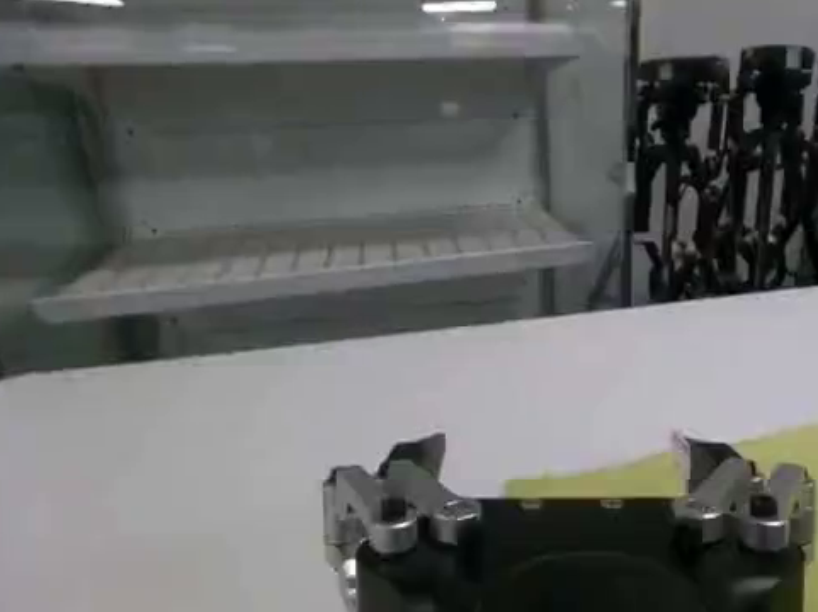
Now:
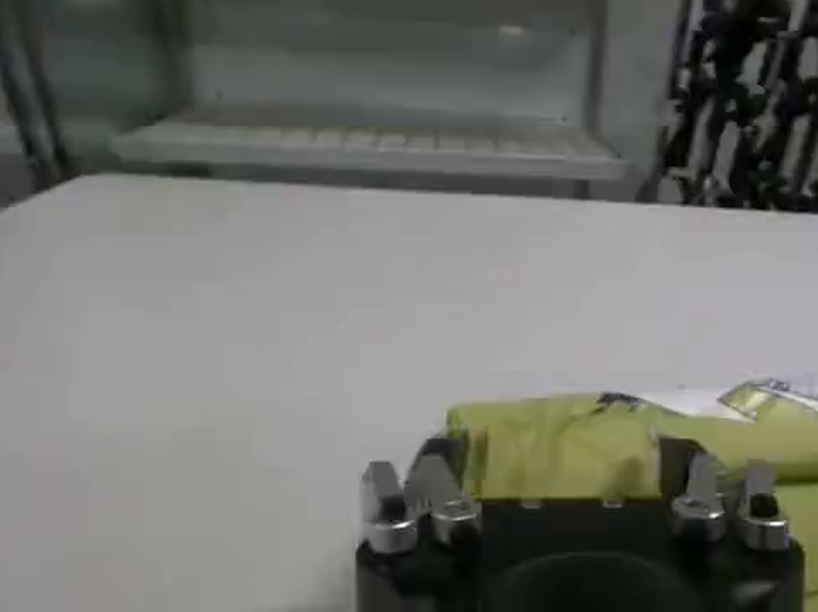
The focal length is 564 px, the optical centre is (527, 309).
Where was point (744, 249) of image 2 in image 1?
[755, 351]
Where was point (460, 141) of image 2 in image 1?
[417, 245]
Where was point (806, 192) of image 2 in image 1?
[770, 239]
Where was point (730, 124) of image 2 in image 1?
[687, 188]
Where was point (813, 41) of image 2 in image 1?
[750, 96]
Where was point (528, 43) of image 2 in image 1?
[471, 133]
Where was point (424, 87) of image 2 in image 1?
[371, 190]
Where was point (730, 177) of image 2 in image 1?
[695, 238]
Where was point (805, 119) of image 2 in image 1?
[756, 172]
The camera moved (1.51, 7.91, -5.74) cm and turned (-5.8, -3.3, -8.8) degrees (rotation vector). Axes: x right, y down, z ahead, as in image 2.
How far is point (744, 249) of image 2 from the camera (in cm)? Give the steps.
In image 1: (755, 351)
Lens distortion: small
Without the rotation = (755, 351) rotated by (5.8, 3.3, 8.8) degrees = (787, 332)
Parallax in y = 332 - 249 = 83 px
Pixels from centre = 332 - 309 = 23 px
Depth = (focal length * move down - pixels from centre * move ahead) / parallax = (564 * 7.91 - 23 * (-5.74)) / 83 = (4461.24 - (-132.02)) / 83 = 4593.26 / 83 = 55.3 cm
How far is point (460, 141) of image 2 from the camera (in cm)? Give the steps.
In image 1: (417, 245)
Lens distortion: small
Without the rotation = (417, 245) rotated by (5.8, 3.3, 8.8) degrees = (464, 173)
Parallax in y = 173 - 141 = 32 px
Pixels from centre = 173 - 309 = -136 px
Depth = (focal length * move down - pixels from centre * move ahead) / parallax = (564 * 7.91 - (-136) * (-5.74)) / 32 = (4461.24 - 780.64) / 32 = 3680.6 / 32 = 115.0 cm
